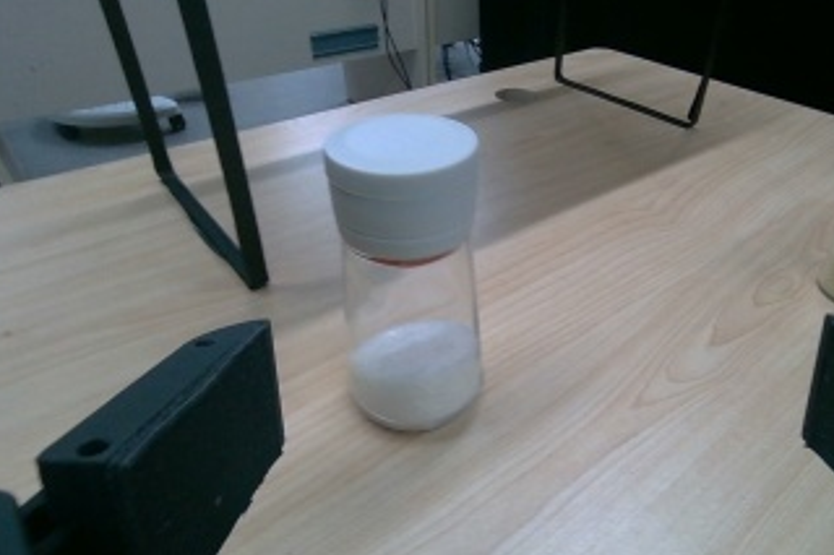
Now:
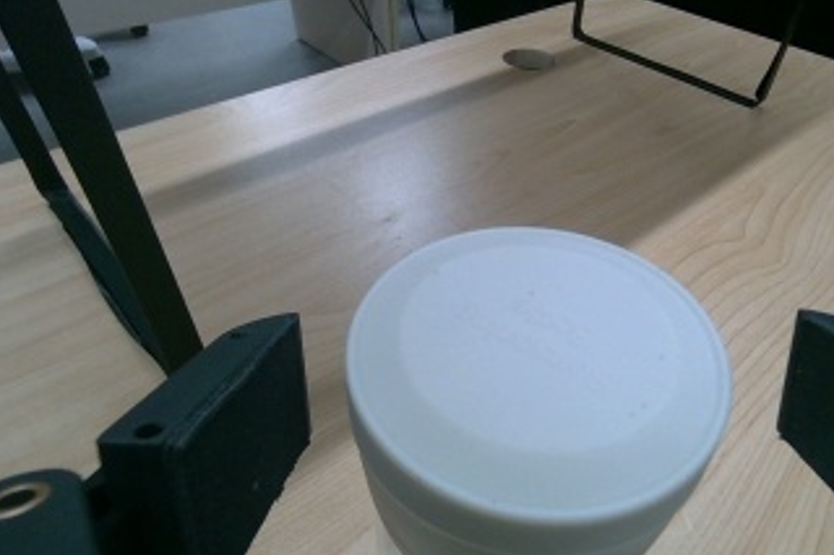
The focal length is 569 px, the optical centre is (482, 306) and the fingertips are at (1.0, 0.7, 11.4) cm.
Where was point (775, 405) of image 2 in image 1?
[639, 300]
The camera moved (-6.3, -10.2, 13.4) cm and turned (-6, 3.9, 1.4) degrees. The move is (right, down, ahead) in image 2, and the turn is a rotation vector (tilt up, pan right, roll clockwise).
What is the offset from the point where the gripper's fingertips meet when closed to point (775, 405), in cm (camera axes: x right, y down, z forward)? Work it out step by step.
Match in image 1: (639, 300)
Lens distortion: small
With the camera's turn undone = (639, 300) rotated by (6, -3.9, -1.4) degrees = (598, 237)
Disparity in x = 598 - 775 = -177 px
Pixels from centre = 598 - 482 = 116 px
Depth = (focal length * move right - pixels from centre * move ahead) / disparity = (569 * (-6.3) - 116 * 13.4) / (-177) = (-3584.7 - 1554.4) / (-177) = -5139.1 / (-177) = 29.0 cm
Right of the camera ~ 15.1 cm
Down from the camera ~ 5.1 cm
Offset = (right, down, depth) - fingertips = (15.1, 5.1, 29.0) - (1.0, 0.7, 11.4) = (14.1, 4.4, 17.6) cm
Between the fingers? no
